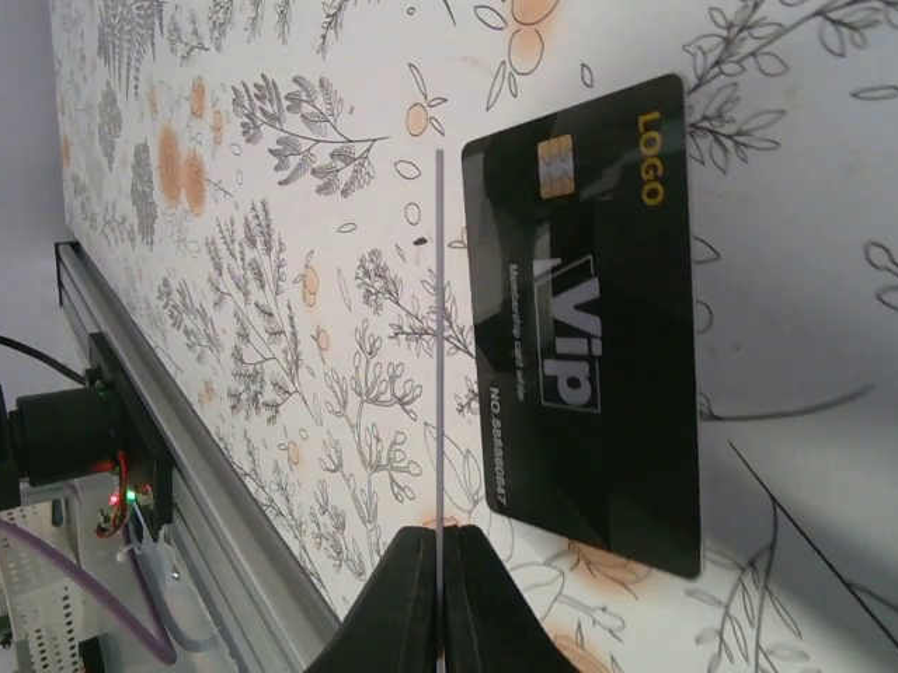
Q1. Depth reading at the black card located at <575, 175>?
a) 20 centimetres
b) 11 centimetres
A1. b

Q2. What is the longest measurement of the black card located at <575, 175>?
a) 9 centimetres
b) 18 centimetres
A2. a

